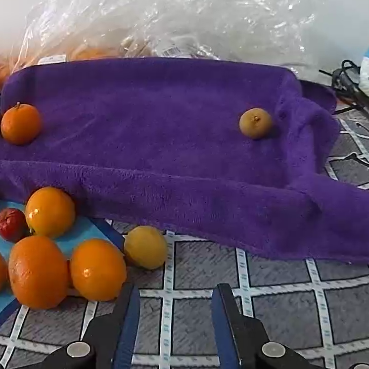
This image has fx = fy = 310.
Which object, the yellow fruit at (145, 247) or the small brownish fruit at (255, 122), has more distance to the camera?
the small brownish fruit
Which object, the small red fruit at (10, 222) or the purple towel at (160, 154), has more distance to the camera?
the purple towel
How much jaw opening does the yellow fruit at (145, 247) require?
25 mm
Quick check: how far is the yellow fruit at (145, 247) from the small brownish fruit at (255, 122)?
142 mm
